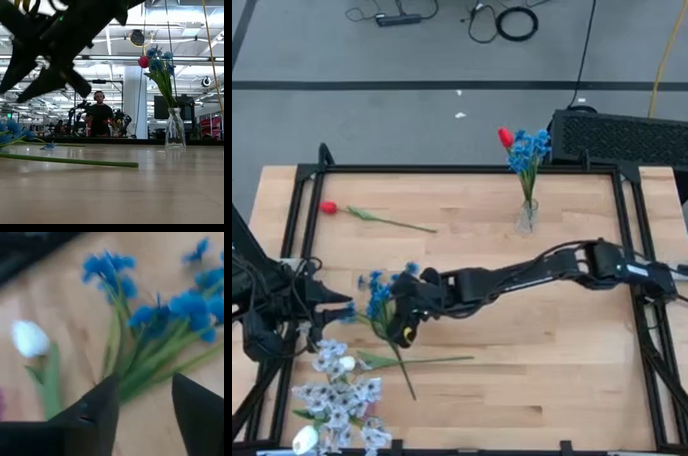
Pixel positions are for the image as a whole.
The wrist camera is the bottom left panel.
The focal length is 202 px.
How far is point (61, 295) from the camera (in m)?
0.26
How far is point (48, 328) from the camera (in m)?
0.25
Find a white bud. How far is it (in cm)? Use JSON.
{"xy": [30, 338], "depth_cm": 21.7}
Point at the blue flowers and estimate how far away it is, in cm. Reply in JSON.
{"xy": [178, 313], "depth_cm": 16.4}
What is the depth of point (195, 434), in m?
0.08
